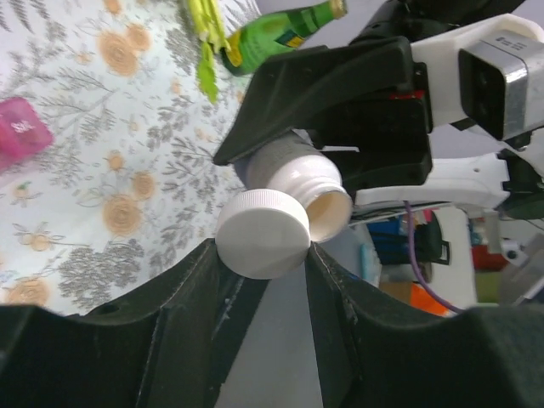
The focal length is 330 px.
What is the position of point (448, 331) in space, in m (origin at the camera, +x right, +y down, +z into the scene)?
(0.022, 0.015, 0.040)

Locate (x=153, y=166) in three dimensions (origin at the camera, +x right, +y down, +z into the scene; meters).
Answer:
(-0.124, -0.045, 0.368)

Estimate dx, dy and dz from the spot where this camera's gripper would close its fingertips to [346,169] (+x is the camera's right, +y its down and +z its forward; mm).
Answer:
(59, -45, 87)

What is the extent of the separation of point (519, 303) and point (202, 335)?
785 mm

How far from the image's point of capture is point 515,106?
0.156 metres

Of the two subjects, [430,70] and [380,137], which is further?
[380,137]

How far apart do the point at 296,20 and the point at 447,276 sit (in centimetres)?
263.8

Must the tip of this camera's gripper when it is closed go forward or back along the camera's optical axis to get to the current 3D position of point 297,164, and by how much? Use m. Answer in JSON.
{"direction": "forward", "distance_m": 0.031}

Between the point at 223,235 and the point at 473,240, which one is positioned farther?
the point at 473,240

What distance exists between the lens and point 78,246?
28.9 centimetres

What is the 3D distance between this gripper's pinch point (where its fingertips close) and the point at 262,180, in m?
0.055

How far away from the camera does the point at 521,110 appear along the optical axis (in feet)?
0.515

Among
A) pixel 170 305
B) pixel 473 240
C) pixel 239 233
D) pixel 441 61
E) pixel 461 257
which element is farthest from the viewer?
pixel 473 240

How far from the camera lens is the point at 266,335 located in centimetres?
50.1

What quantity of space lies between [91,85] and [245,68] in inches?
9.76

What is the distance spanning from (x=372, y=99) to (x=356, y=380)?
18.3 cm

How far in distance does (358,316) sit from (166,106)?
1.258 ft

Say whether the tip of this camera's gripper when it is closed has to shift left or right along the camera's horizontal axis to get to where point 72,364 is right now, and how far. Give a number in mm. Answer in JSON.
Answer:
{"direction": "left", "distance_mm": 24}

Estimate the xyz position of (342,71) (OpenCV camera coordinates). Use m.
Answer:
(0.042, -0.073, 0.180)

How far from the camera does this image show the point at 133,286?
12.84 inches

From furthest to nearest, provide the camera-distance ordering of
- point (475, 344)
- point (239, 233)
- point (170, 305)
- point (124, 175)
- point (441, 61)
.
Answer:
point (124, 175)
point (441, 61)
point (239, 233)
point (170, 305)
point (475, 344)

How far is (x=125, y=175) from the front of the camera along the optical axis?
13.26 inches

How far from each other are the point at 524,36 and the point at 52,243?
0.337 meters

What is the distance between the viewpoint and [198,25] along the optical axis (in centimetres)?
43.2

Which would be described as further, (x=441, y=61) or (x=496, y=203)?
(x=496, y=203)

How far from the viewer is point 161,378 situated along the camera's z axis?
0.070 metres

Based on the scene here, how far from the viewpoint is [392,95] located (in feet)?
0.670
